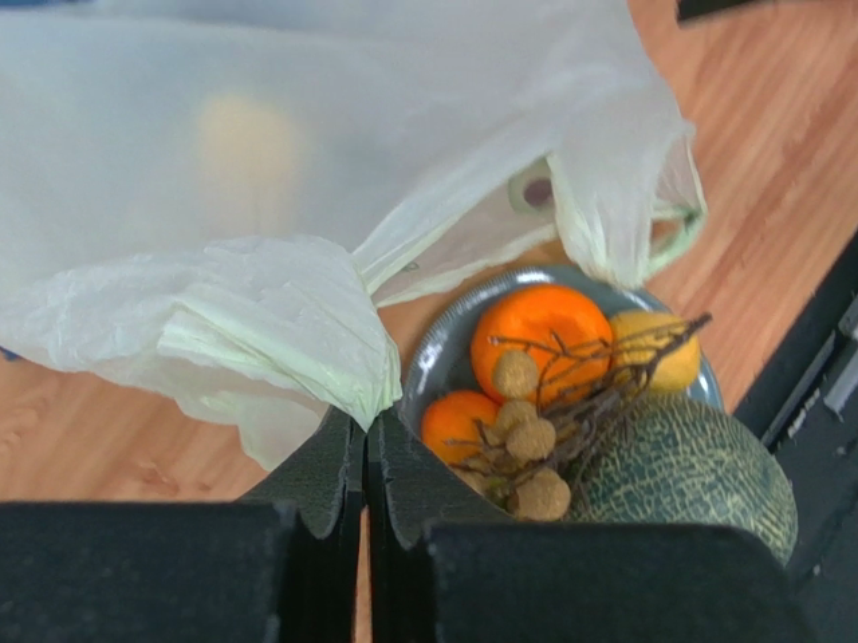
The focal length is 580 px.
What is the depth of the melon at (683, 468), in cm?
27.8
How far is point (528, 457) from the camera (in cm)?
26.3
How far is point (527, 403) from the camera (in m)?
0.291
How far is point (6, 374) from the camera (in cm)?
38.9
